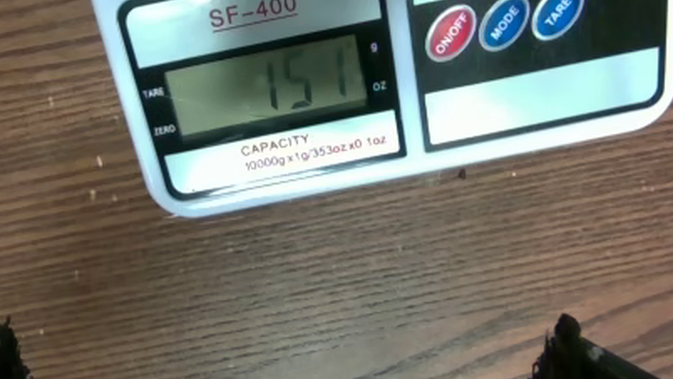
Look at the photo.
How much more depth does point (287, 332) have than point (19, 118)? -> roughly 26 millimetres
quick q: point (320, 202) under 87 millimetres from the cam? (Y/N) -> N
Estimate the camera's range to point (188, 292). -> roughly 176 millimetres
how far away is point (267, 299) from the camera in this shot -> roughly 179 millimetres
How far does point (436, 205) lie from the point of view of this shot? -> roughly 177 millimetres
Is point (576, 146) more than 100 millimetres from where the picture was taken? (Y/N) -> Y
